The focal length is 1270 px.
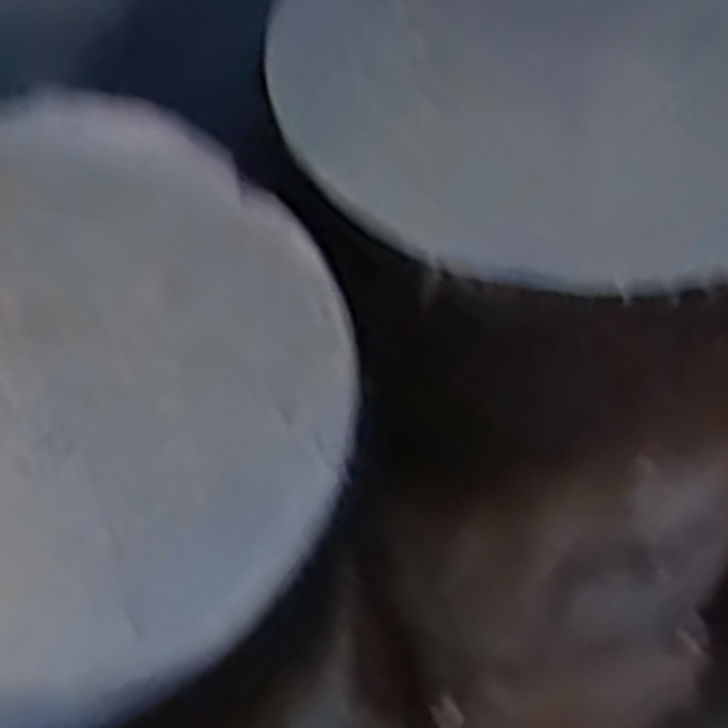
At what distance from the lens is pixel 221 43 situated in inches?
40.22

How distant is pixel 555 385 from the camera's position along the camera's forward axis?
74.5 centimetres

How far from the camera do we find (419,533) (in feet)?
3.038

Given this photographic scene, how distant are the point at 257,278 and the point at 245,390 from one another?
0.065 metres

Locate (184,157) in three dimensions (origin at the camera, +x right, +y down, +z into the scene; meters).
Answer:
(-0.099, -0.113, 0.702)

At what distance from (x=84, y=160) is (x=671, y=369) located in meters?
0.353

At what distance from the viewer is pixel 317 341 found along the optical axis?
645 millimetres

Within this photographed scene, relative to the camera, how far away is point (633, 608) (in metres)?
1.032

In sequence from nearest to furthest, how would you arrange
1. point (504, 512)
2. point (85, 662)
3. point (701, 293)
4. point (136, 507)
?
point (85, 662), point (136, 507), point (701, 293), point (504, 512)

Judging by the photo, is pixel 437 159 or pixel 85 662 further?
pixel 437 159

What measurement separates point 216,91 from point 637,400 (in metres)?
0.449

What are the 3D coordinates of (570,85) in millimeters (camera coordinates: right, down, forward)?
(123, -166, 804)

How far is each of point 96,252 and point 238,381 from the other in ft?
0.361

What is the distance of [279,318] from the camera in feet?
2.143

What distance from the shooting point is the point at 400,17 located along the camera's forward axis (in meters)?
0.825

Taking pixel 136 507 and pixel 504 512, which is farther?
pixel 504 512

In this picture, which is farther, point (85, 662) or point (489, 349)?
point (489, 349)

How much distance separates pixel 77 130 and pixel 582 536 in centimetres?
44.9

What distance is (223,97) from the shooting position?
3.384 feet

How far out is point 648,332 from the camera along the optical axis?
709 mm

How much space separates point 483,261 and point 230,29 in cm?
41.9

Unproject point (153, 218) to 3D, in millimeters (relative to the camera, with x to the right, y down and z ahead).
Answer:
(-113, -77, 681)

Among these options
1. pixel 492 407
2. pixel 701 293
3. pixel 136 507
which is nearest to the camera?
pixel 136 507
